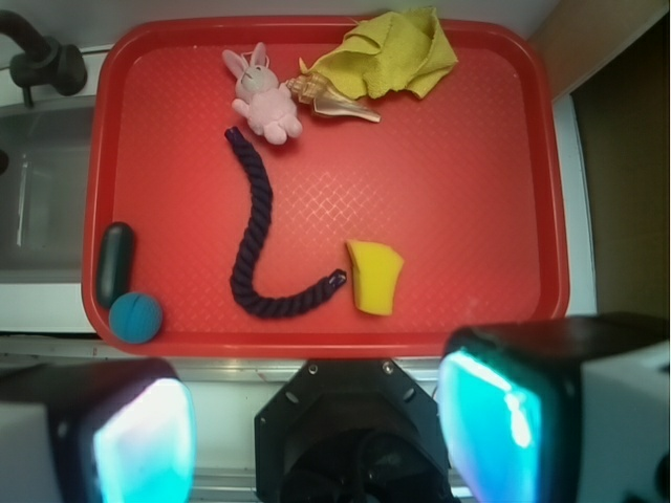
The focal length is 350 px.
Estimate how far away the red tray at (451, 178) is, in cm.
29.7
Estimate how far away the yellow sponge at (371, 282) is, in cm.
28.5
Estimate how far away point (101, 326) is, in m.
0.270
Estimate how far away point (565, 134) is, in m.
0.310
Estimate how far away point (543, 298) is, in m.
0.288
